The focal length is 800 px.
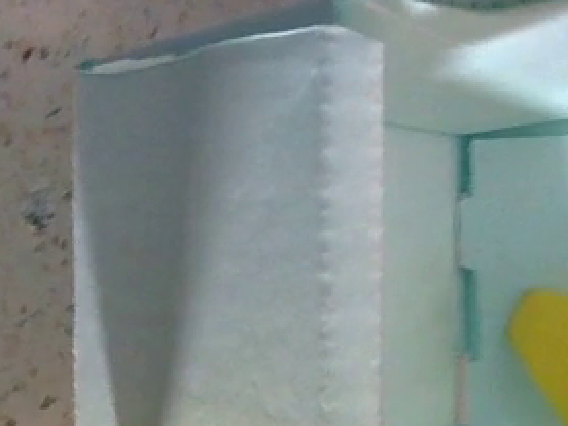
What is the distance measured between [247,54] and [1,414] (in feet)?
0.362

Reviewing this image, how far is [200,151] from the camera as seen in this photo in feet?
0.287

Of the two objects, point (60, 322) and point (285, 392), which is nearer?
point (285, 392)

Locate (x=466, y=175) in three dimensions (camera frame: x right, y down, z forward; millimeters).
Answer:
(49, -10, 220)

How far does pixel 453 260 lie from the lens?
0.220 meters

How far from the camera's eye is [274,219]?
8.2 centimetres

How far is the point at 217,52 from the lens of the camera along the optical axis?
86 mm

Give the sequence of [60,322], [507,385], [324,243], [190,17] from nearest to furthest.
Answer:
1. [324,243]
2. [60,322]
3. [190,17]
4. [507,385]

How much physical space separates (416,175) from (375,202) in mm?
126

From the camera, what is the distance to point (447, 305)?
0.721 feet

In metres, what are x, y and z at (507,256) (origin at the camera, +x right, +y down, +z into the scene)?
(0.059, 0.011, 0.217)

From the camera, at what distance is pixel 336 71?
80 millimetres

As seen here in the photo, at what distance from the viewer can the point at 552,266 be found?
213 millimetres

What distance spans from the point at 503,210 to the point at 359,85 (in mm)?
145

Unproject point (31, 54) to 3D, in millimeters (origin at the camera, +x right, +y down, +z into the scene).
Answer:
(-53, -33, 163)

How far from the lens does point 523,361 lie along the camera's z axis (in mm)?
214

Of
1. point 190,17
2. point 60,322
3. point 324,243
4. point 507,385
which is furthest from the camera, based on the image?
point 507,385

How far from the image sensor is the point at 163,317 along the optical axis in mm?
91

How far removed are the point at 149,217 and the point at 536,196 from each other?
144 mm

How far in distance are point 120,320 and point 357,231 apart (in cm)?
3.3

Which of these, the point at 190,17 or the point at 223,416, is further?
the point at 190,17

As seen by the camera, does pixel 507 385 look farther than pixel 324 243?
Yes
